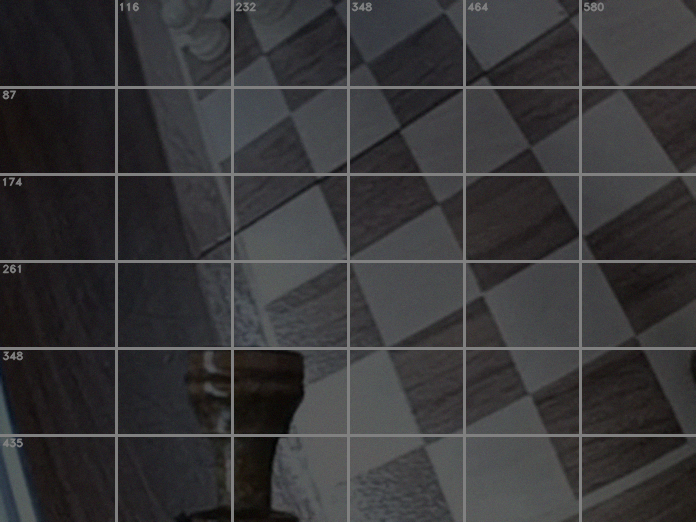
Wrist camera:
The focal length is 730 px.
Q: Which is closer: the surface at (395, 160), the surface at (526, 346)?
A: surface at (526, 346)
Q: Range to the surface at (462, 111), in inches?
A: 8.3
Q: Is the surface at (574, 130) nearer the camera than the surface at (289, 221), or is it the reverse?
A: surface at (574, 130)
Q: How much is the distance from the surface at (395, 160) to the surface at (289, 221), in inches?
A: 1.5
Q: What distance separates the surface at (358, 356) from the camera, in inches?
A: 8.1
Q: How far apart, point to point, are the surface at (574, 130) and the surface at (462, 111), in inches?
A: 1.4
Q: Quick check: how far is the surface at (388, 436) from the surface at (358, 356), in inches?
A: 1.0
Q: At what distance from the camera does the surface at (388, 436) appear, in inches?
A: 7.7
